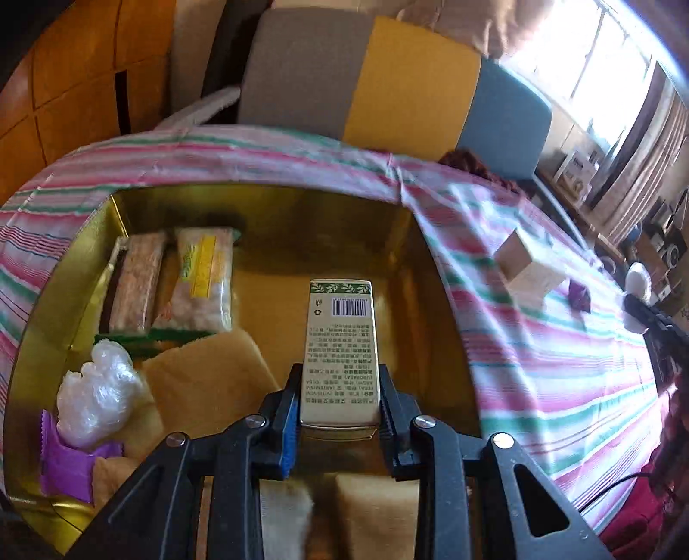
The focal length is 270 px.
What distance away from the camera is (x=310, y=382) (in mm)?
96

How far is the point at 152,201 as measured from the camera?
0.590 feet

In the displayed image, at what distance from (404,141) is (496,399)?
2.754ft

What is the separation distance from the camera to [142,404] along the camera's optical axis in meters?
0.096

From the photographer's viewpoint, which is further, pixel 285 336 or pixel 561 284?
pixel 561 284

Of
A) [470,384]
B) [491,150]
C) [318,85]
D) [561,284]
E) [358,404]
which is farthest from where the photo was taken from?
[491,150]

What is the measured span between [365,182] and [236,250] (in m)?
0.195

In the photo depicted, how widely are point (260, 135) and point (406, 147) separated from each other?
1.986 feet

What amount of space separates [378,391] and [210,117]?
2.576ft

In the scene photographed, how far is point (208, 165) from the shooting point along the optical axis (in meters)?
0.280

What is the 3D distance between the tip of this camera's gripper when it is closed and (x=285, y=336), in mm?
59

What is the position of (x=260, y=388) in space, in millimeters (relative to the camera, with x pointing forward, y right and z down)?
(119, -38, 42)

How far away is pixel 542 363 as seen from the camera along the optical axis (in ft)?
0.698

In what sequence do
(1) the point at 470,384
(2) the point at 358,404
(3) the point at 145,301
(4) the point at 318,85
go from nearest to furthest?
(2) the point at 358,404 < (1) the point at 470,384 < (3) the point at 145,301 < (4) the point at 318,85

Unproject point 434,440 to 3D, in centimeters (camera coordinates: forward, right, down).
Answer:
(6.6, 2.8, 4.1)

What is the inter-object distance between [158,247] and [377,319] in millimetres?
186

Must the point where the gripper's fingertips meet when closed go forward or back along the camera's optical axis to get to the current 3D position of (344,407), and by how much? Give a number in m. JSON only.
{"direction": "back", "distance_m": 0.040}

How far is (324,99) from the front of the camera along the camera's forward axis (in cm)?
66.7

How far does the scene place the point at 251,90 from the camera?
0.639m

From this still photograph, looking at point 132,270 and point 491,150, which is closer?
point 132,270

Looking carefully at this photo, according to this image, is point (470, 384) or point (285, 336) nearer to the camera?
point (470, 384)

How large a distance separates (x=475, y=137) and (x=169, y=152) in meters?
0.905

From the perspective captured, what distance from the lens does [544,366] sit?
0.212 m

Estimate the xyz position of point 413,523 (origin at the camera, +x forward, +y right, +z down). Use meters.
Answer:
(0.078, 0.031, 0.092)

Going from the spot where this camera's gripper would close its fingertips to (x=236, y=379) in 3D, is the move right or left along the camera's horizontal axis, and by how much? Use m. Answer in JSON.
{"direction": "left", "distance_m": 0.049}

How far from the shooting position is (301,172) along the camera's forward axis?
0.987 feet

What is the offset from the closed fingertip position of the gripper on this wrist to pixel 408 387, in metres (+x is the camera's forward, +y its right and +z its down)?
(0.039, 0.048, 0.024)
